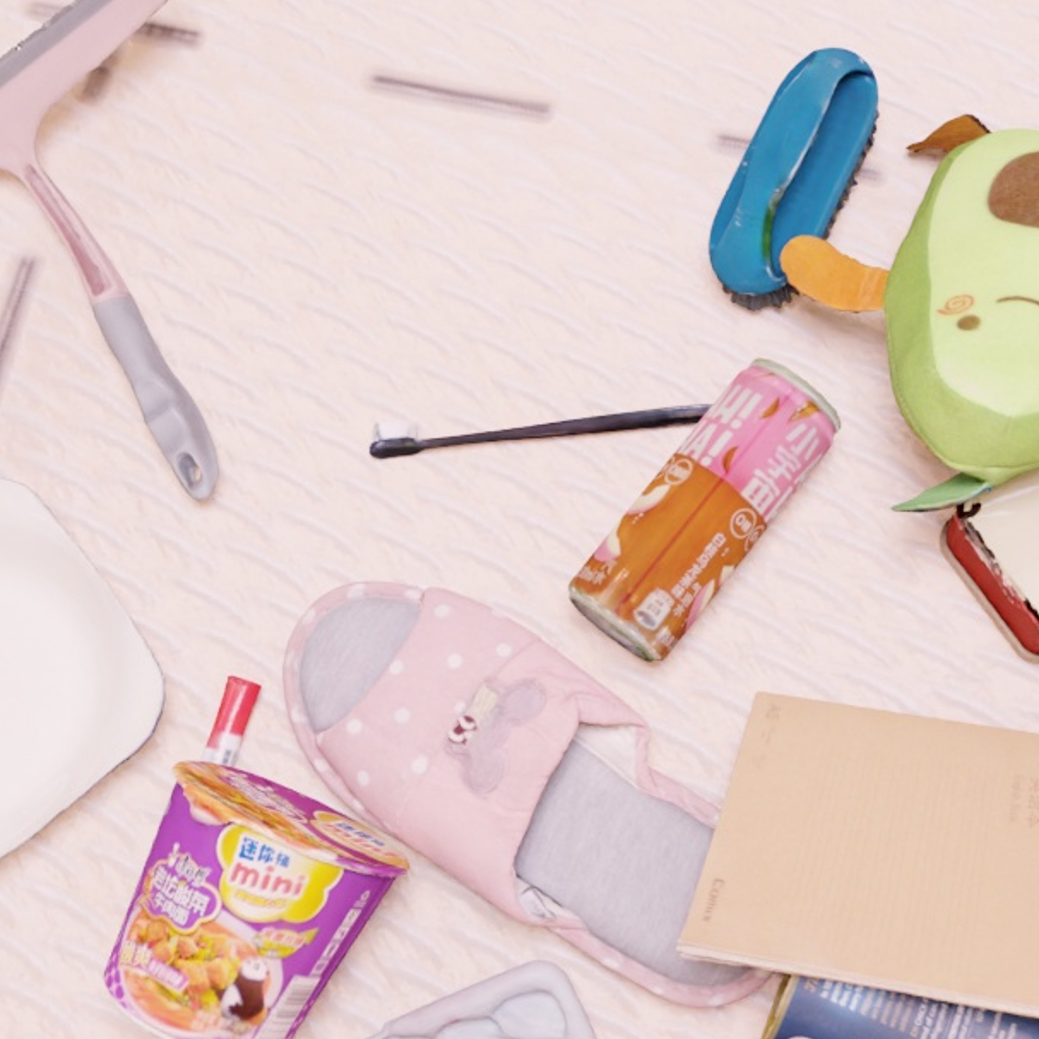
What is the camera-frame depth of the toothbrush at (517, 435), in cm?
78.1
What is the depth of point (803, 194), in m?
0.758
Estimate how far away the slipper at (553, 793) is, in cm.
71.3
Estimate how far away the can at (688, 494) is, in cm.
74.5
